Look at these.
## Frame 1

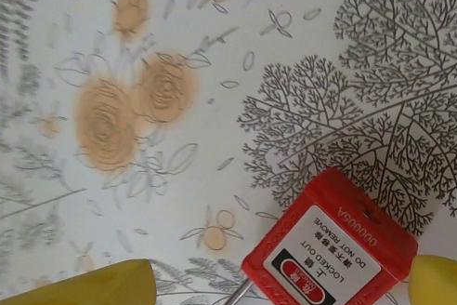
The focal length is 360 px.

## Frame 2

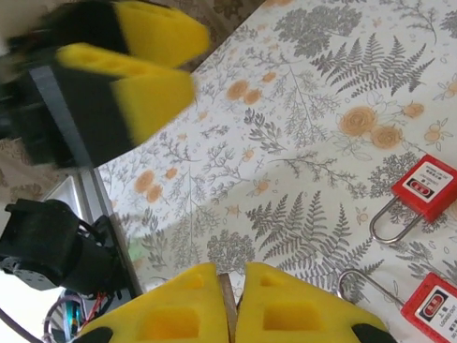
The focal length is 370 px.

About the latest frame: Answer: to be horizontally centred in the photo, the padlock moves left.
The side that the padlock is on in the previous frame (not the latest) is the right.
